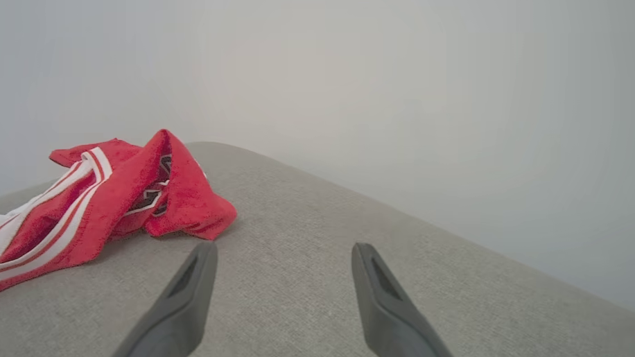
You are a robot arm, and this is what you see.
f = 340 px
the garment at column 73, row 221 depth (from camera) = 0.258 m.
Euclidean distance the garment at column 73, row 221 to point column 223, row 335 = 0.157 m.
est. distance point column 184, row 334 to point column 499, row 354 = 0.228 m.
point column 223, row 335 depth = 0.217 m.
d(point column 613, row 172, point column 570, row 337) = 0.243 m.
